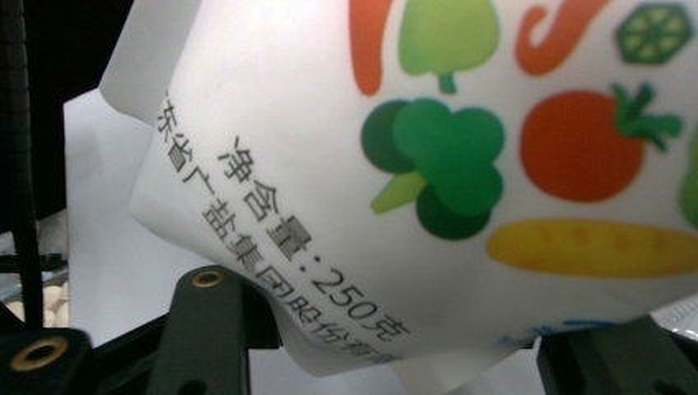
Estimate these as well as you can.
1. Depth-wise, which is further back, the spot at pixel (x=255, y=298) or the pouch at (x=460, y=188)?
The spot at pixel (x=255, y=298), I'd say.
2. How far apart are the spot at pixel (x=163, y=247) and the pouch at (x=460, y=188) in real space, point to point? [millimetres]
It's about 170 millimeters.
3. The spot at pixel (x=453, y=223) closer than 100 millimeters to the lens? Yes or no?
yes
4. From where this photo was taken, how far away is the spot at pixel (x=181, y=372)? [millimetres]
Maybe 54 millimeters.
5. I want to know how far the spot at pixel (x=160, y=260) is from the camera. [millimetres]
173 millimeters or so.
6. The spot at pixel (x=218, y=349): more than 40 millimeters from the lens or not? Yes or no?
yes
